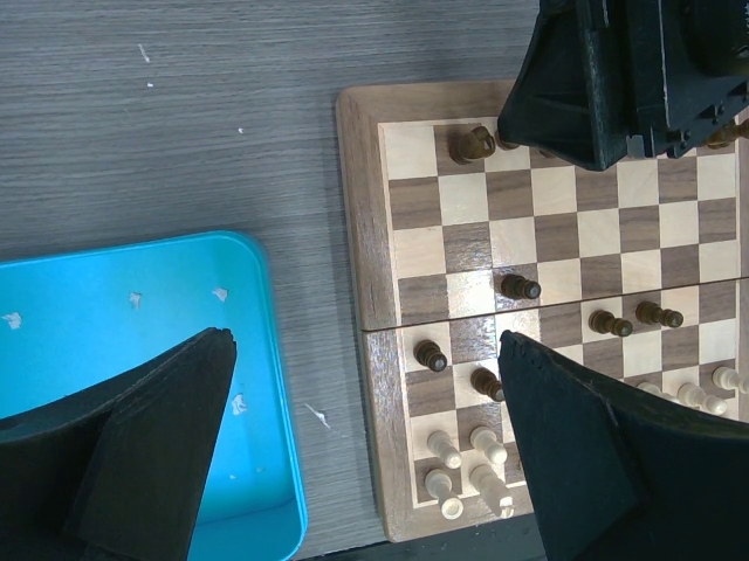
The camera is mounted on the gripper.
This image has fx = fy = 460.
the board square at (508, 187) left-right relation to gripper:
Right
L/R offset from the jaws to the dark pawn at (427, 353):
35 mm right
the blue tray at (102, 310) side-to-side offset from the gripper axis:
158 mm left
